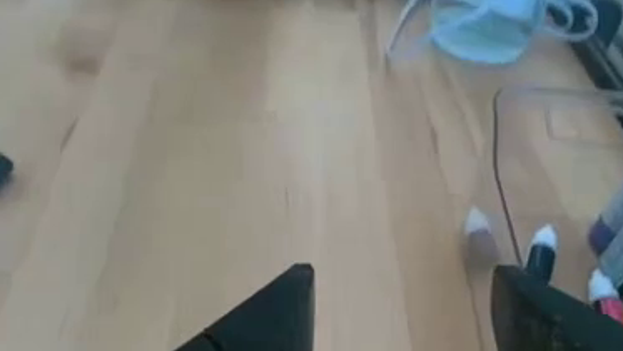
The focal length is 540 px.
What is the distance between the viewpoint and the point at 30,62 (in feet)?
1.587

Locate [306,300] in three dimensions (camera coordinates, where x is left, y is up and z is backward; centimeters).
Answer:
(0.1, -2.1, -9.3)

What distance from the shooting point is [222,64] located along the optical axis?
0.507 m

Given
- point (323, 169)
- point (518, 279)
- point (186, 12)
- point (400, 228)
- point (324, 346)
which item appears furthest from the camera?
point (186, 12)

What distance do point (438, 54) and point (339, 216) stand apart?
0.257m

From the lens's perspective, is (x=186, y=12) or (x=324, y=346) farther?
(x=186, y=12)

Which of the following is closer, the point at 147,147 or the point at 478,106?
the point at 147,147

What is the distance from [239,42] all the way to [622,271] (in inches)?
15.16

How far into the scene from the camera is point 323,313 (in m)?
0.322

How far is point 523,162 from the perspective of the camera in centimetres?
44.2

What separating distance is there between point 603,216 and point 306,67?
28.7cm

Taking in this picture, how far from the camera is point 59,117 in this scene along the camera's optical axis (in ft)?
1.424

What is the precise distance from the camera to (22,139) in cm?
41.3

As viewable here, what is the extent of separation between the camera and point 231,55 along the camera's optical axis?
0.518m

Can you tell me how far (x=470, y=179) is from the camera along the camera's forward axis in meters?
0.422

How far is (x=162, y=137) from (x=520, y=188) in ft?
0.916

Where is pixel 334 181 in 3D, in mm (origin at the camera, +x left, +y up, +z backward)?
(-18, -5, -408)

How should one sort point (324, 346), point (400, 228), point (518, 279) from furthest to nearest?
1. point (400, 228)
2. point (324, 346)
3. point (518, 279)

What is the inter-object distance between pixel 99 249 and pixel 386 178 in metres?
0.206

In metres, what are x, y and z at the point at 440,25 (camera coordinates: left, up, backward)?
(-0.131, 0.151, -0.556)

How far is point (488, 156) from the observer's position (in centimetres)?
44.5

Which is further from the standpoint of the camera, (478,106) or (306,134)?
(478,106)

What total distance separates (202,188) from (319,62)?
0.196 m
